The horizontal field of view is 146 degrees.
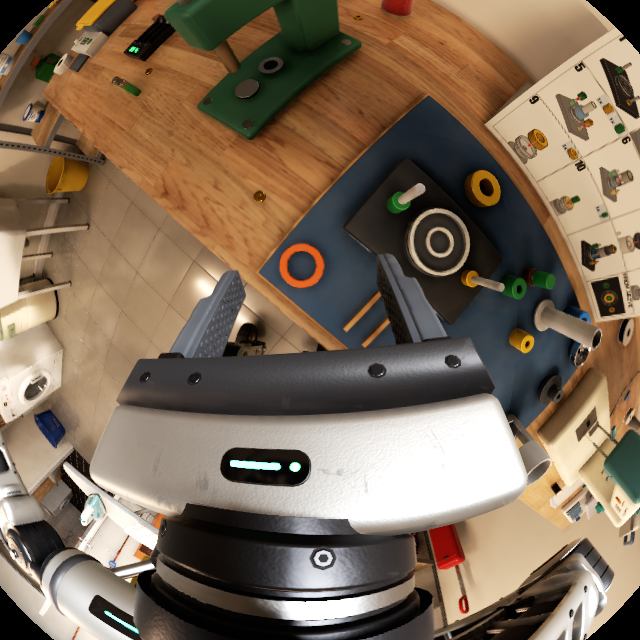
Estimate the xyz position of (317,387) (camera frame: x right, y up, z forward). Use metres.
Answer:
(-0.001, -0.016, 0.059)

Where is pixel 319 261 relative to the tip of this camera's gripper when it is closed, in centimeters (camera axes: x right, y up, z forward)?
(0.7, 3.7, 12.1)

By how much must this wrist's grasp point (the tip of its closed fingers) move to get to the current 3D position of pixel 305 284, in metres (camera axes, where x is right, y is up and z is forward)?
(-0.009, 0.013, 0.129)

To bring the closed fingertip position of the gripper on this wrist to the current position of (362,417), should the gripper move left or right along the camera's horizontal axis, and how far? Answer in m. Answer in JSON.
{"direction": "right", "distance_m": 0.017}

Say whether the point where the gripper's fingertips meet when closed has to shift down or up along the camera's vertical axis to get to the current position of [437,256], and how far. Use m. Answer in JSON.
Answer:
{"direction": "up", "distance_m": 0.037}

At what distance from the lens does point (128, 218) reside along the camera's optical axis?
109.2 centimetres

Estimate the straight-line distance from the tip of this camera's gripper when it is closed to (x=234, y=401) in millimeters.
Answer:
105

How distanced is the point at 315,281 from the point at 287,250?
47 millimetres

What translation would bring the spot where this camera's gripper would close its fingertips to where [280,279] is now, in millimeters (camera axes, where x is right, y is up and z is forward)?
(-38, 20, 135)

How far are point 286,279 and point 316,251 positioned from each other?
46mm

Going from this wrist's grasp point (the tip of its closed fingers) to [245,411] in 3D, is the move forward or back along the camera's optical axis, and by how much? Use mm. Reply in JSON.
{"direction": "back", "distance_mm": 95}

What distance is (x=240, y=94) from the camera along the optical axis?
8.25 inches

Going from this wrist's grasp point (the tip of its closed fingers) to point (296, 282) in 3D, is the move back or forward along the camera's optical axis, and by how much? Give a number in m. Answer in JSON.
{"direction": "forward", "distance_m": 0.129}

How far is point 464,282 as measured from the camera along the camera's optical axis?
245 mm

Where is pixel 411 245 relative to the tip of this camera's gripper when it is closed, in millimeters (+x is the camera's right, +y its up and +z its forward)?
(97, 45, 76)

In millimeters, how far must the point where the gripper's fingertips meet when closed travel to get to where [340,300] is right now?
142

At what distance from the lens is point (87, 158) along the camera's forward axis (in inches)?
32.41

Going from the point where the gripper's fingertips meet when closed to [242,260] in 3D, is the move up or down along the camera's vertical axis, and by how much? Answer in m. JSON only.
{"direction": "up", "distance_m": 0.046}

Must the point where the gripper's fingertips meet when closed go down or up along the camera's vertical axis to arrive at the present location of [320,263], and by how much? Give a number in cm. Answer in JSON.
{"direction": "up", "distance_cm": 3.5}

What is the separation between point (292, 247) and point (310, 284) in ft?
0.15
